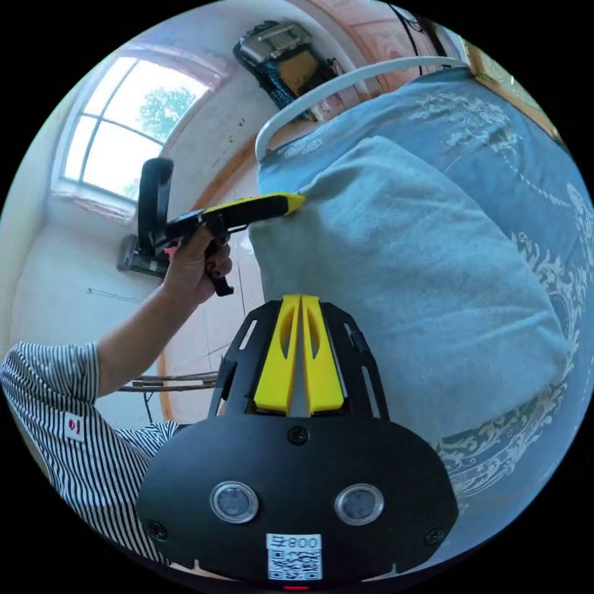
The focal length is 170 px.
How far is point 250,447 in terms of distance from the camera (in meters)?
0.041

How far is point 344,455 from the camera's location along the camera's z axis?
4.0 centimetres

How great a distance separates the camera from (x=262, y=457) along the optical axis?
39 millimetres

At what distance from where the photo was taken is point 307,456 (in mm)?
40

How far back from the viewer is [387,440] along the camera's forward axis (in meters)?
0.042

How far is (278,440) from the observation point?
4.3cm

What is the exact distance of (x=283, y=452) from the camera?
41mm

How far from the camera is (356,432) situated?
0.149 ft

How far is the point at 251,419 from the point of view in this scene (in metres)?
0.049
